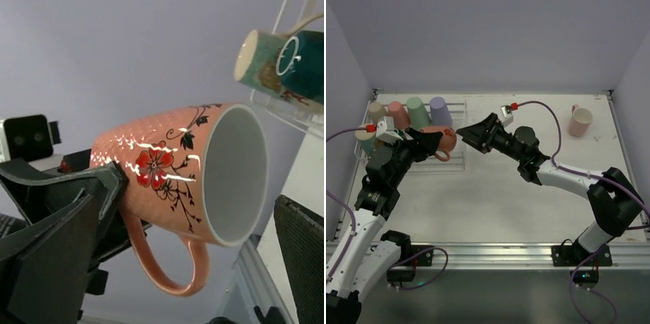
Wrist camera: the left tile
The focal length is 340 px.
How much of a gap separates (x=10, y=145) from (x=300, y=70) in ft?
0.987

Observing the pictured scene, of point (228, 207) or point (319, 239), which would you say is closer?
point (319, 239)

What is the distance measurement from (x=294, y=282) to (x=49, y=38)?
0.580 meters

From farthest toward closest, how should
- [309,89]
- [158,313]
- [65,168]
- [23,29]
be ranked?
[158,313]
[23,29]
[309,89]
[65,168]

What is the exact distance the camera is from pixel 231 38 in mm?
584

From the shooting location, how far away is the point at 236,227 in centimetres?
18.3

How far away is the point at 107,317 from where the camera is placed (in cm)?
77.5

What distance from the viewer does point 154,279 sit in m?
0.209

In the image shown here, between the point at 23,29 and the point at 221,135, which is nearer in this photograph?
the point at 221,135

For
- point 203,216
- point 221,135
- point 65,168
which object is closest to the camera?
point 203,216

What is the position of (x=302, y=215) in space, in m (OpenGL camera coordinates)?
(0.048, -0.018, -0.112)

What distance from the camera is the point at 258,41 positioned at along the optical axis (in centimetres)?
42.5

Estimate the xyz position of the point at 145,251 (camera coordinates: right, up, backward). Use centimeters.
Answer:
(-1.0, -5.5, -21.1)

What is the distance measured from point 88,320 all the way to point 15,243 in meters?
0.748

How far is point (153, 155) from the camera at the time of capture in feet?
0.579

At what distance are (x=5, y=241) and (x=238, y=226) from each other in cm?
12.1

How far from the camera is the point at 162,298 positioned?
77.5 centimetres

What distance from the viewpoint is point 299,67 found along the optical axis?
35.9 centimetres

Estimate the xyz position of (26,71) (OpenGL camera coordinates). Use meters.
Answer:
(-0.234, 0.157, -0.600)

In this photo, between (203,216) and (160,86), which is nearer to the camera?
(203,216)

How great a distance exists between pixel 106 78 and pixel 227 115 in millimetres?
462

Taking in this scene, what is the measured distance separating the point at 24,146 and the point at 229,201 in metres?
0.200

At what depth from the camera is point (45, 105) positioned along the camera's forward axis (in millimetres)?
620
